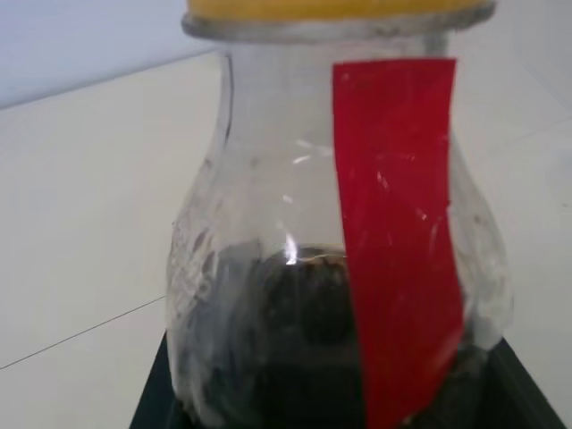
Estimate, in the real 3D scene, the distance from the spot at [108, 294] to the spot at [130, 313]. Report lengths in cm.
2.2 centimeters
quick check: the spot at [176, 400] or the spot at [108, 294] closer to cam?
the spot at [176, 400]
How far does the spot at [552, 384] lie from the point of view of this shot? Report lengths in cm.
13.7 centimeters
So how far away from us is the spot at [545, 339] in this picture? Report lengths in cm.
14.9 centimeters
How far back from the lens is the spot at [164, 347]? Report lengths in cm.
6.8 centimeters
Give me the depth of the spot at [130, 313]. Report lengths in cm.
18.5 centimeters
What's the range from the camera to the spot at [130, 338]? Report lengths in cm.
17.3 centimeters
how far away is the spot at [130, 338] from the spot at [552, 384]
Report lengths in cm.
18.4 centimeters
